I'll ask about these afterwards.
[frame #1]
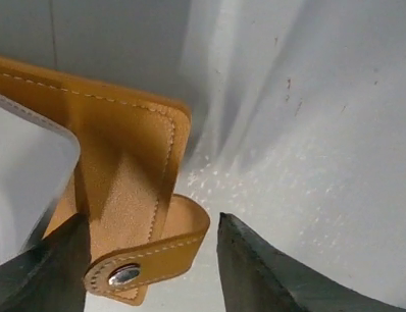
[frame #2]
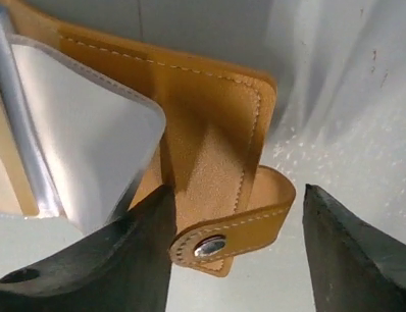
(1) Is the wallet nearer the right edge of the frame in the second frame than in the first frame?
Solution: yes
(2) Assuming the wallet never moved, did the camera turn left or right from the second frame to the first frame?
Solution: right
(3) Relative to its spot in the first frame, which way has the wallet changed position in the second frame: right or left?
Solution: right
